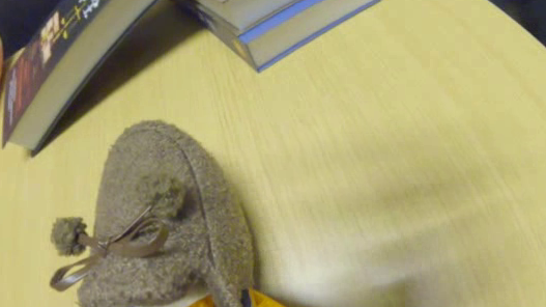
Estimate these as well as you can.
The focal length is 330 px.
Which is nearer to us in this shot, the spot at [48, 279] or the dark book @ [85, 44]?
the spot at [48, 279]
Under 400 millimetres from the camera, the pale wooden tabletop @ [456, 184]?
yes
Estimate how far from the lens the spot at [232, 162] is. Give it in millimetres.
237 millimetres
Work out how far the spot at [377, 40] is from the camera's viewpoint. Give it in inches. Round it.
11 inches
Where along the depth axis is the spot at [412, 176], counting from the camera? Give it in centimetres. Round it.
20 centimetres
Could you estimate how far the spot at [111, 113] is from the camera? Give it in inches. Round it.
12 inches
